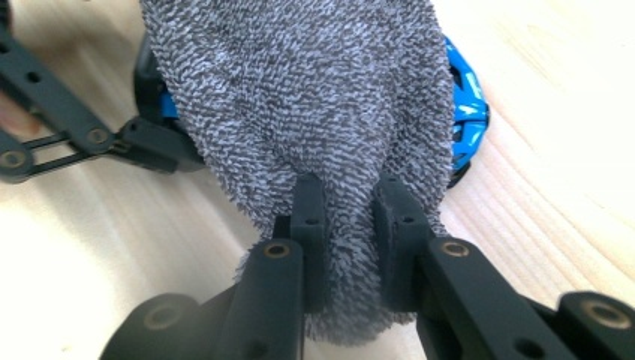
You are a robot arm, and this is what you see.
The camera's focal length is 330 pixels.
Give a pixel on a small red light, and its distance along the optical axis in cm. can't see any small red light
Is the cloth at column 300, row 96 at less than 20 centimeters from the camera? yes
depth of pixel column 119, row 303 roughly 13.5 centimeters
